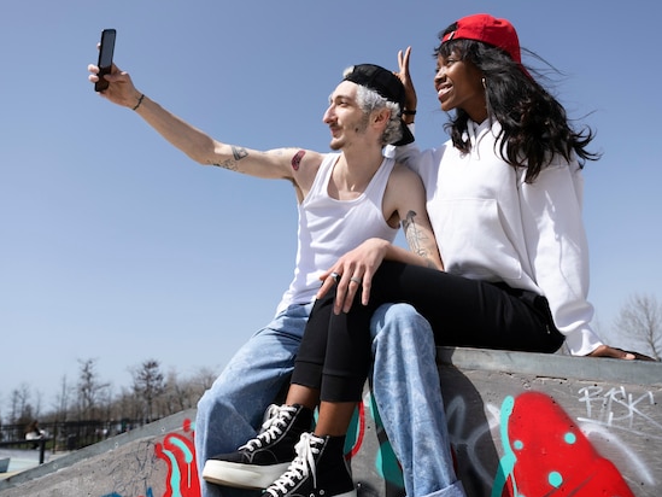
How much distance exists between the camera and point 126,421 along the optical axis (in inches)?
1139

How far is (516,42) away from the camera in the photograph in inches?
109

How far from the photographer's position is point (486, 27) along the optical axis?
107 inches

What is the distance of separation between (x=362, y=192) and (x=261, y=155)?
0.69 meters

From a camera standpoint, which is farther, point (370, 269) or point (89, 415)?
point (89, 415)

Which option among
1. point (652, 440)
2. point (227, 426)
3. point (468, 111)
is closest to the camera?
point (652, 440)

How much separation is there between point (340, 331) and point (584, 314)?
943 millimetres

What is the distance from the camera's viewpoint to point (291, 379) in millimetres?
2248

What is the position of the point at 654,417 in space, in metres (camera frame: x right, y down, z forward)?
(0.98, 0.52, 1.61)

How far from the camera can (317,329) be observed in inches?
79.4

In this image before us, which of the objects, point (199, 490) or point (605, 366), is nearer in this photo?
point (605, 366)

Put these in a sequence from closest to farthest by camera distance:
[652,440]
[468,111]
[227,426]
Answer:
1. [652,440]
2. [227,426]
3. [468,111]

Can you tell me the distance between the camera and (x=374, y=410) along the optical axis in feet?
6.57

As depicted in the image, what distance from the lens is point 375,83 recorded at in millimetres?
2984

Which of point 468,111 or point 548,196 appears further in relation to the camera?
point 468,111

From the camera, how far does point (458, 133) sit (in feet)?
8.97

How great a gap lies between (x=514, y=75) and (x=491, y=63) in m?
0.16

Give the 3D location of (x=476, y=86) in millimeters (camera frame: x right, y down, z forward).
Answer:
(751, -834, 2744)

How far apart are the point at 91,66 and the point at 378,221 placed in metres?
1.83

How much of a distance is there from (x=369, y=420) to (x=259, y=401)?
51cm

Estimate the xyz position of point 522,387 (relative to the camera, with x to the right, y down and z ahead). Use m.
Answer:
(0.66, 0.48, 1.82)

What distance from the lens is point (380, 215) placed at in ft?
8.75

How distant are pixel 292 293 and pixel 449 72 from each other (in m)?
1.40
